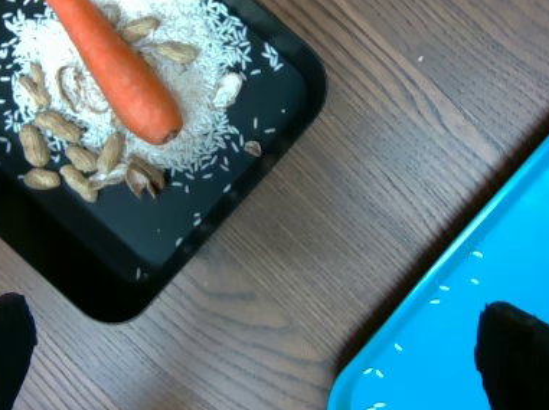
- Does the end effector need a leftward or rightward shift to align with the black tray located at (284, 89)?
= right
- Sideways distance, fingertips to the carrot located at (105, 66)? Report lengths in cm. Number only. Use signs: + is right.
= -7.7
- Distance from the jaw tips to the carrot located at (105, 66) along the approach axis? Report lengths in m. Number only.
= 0.165
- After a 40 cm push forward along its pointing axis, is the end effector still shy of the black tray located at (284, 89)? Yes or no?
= no
